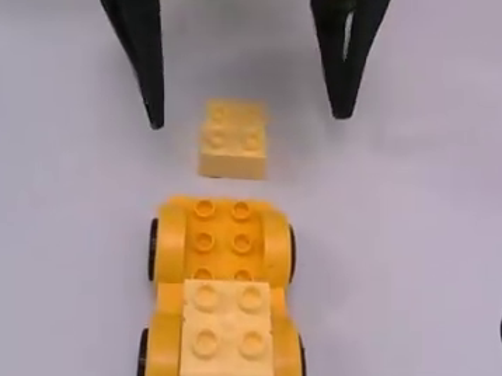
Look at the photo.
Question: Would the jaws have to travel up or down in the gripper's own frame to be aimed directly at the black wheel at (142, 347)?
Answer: down

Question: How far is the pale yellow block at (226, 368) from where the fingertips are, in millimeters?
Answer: 103mm

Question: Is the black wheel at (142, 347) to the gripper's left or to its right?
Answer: left

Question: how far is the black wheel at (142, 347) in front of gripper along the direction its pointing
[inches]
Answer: 2.7in

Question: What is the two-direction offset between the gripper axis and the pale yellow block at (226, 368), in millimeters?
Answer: 3mm to the left; 86mm down

